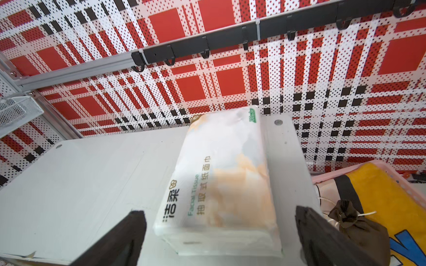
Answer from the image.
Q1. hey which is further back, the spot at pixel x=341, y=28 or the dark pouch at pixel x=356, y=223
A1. dark pouch at pixel x=356, y=223

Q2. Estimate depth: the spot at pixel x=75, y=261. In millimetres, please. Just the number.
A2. 65

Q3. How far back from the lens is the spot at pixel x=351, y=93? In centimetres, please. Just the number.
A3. 39.2

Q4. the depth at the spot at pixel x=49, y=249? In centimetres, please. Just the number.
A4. 19.7

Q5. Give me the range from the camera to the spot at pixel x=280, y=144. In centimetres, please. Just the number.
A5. 21.2

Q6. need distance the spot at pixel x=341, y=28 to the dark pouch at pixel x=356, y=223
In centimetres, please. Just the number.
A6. 34.9

